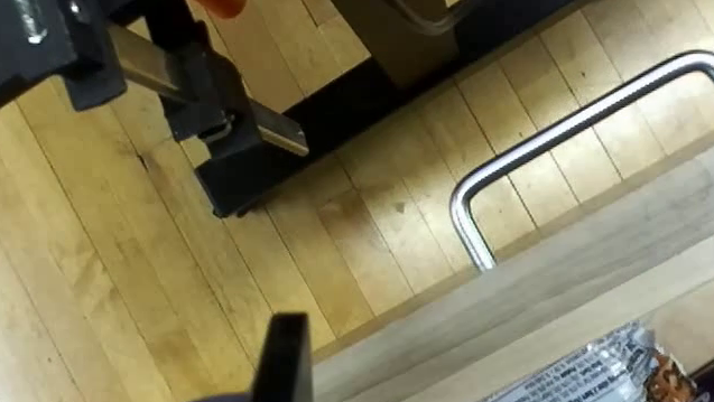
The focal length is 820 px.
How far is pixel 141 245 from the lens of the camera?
3.607 ft

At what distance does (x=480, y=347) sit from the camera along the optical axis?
0.217 m

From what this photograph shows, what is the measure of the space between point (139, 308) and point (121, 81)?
0.905m

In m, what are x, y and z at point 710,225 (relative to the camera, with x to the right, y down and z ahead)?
(0.091, 0.006, 0.209)

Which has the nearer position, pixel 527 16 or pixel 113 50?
pixel 113 50

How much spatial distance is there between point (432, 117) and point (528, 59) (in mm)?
138

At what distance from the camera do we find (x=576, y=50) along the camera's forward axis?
1011mm

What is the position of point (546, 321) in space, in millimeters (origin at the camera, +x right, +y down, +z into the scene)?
(50, 32, 215)

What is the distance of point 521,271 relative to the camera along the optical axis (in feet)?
0.707

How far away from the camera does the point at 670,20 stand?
994mm

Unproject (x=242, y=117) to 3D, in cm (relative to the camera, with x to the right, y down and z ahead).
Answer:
(-4.7, -3.4, 34.2)

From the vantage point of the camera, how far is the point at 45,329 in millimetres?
1120

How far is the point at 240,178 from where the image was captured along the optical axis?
3.274ft

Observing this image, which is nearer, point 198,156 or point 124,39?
point 124,39

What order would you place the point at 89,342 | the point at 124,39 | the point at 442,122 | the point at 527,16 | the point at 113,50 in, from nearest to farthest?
the point at 113,50, the point at 124,39, the point at 527,16, the point at 442,122, the point at 89,342

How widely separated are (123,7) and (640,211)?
170 mm

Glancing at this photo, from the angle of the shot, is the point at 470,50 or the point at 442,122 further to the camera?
the point at 442,122

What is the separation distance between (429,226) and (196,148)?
32.5 centimetres

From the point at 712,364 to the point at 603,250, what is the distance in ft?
0.390

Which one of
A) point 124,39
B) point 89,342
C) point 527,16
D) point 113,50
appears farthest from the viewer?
point 89,342

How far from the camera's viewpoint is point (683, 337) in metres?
0.307

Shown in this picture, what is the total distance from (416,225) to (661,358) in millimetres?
737

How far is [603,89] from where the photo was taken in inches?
39.48
